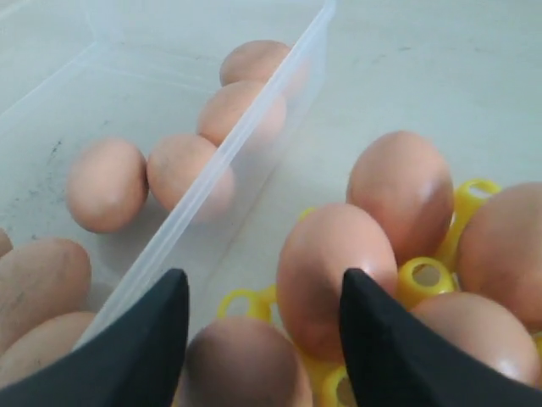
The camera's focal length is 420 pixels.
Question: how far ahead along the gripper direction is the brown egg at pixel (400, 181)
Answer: ~5.5 centimeters

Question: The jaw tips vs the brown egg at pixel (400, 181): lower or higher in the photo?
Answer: lower

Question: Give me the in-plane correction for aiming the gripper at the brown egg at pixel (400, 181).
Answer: right 5.3 centimeters, then up 1.5 centimeters

